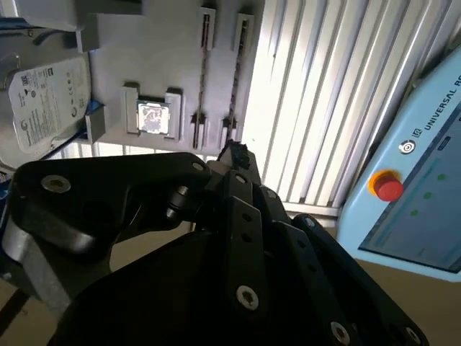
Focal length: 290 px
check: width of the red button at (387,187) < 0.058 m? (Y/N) Y
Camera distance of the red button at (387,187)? 321 mm
